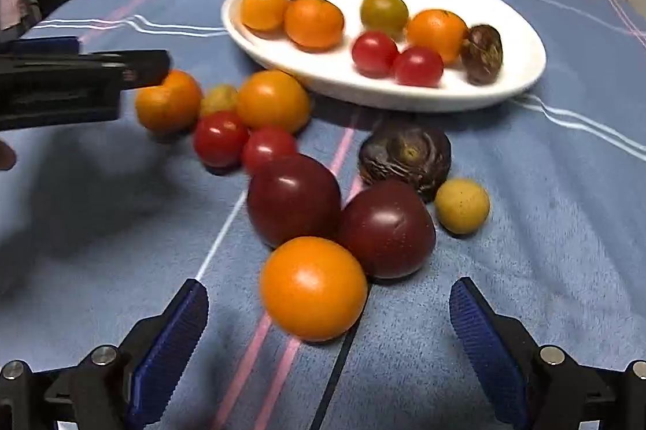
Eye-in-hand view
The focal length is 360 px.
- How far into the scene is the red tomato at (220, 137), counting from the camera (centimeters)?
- 17.0 cm
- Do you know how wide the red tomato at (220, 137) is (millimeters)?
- 29 mm
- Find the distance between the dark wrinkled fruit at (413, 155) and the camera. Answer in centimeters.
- 16.5 cm
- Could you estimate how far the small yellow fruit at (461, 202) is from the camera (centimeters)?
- 14.7 cm
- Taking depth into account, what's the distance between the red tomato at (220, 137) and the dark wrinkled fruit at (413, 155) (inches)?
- 3.7 in
